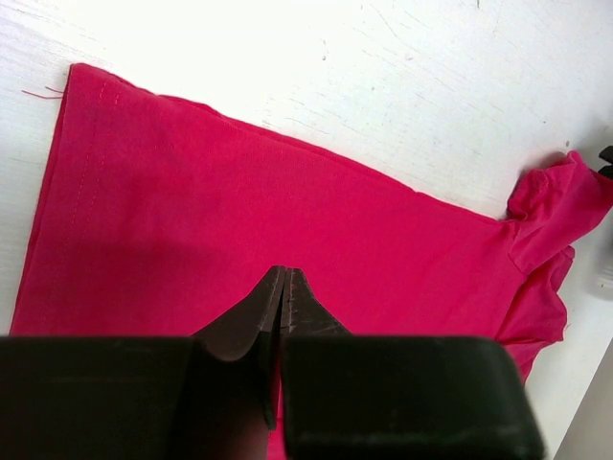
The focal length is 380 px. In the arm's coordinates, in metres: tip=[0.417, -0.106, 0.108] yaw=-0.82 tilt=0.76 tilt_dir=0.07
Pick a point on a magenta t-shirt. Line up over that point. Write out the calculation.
Magenta t-shirt: at (239, 210)
Where the gripper would land: (211, 219)
Error right in the image: about 0.018 m
Error up in the image: about 0.003 m
Image right, in the arm's axes = (cos(yaw), sin(yaw)) = (cos(-0.82), sin(-0.82)) = (0.682, -0.731)
Image up, in the arm's axes = (-sin(yaw), cos(yaw)) = (0.731, 0.682)
Move = error right * image right + error up * image up = 0.018 * (0.682, -0.731) + 0.003 * (0.731, 0.682) = (0.014, -0.011) m
New position = tip + move = (0.417, -0.106) + (0.014, -0.011) = (0.431, -0.117) m
Distance to move = sqrt(0.014^2 + (-0.011)^2) = 0.018 m
Lined up already (within 0.02 m)? 0.018 < 0.02, so yes
